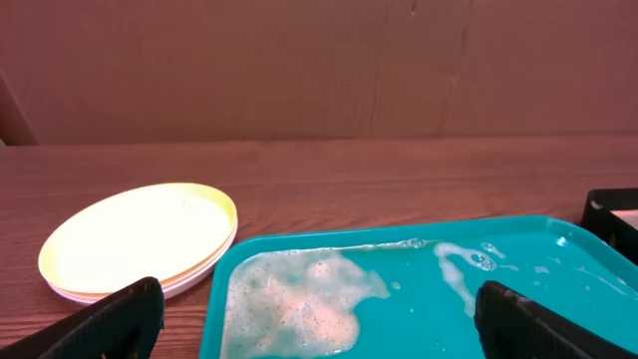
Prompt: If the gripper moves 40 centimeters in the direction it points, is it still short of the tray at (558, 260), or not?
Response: no

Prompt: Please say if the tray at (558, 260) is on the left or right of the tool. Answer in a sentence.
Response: Compared with the jaws, the tray at (558, 260) is off to the right.

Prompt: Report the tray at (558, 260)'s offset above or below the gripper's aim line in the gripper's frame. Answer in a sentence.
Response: The gripper's vertical error to the tray at (558, 260), expressed in its own frame, is 15.8 centimeters down.

